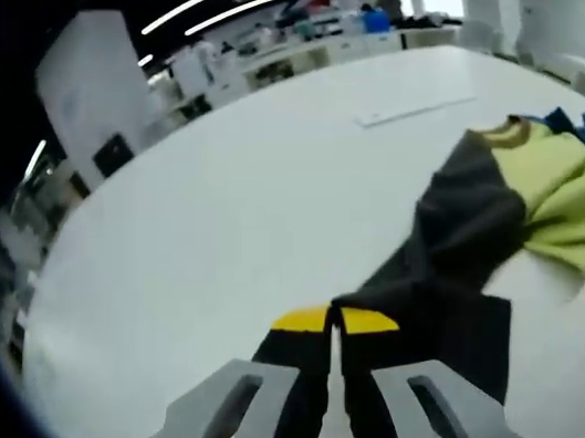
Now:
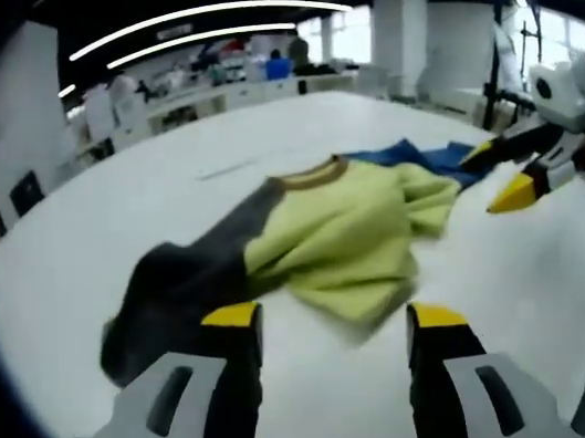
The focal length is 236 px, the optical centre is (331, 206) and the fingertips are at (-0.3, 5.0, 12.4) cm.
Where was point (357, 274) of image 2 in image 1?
[582, 232]
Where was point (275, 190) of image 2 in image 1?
[483, 147]
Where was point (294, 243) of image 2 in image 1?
[542, 200]
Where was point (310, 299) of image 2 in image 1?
[544, 251]
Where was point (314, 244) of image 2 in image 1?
[556, 202]
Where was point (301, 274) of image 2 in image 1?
[537, 229]
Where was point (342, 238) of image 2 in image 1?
[576, 199]
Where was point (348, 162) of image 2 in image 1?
[530, 124]
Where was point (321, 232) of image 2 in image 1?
[559, 192]
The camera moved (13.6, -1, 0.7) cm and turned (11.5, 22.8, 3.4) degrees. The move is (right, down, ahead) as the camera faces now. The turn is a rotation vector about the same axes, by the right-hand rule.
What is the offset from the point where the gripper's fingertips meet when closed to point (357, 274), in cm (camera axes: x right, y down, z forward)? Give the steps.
Match in image 1: (582, 232)
Lens distortion: too large to triangulate
Depth ~ 16.9 cm
Right of the camera ~ 1.9 cm
Down from the camera ~ 5.1 cm
Offset = (right, down, depth) - fingertips = (1.9, 5.1, 16.9) - (-0.3, 5.0, 12.4) = (2.2, 0.1, 4.5) cm
If I closed now, would that point be between the fingertips? no
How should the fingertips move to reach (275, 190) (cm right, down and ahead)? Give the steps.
Match in image 1: (483, 147)
Lens distortion: too large to triangulate
Depth ~ 31.2 cm
Right of the camera = (x - centre x) * depth / focal length = (275 - 331) * 31.2 / 236 = -7.4 cm
Down from the camera = (y - centre y) * depth / focal length = (190 - 206) * 31.2 / 236 = -2.1 cm
Offset = (right, down, depth) - fingertips = (-7.4, -2.1, 31.2) - (-0.3, 5.0, 12.4) = (-7.1, -7.1, 18.8) cm
If I closed now, would that point be between the fingertips? no
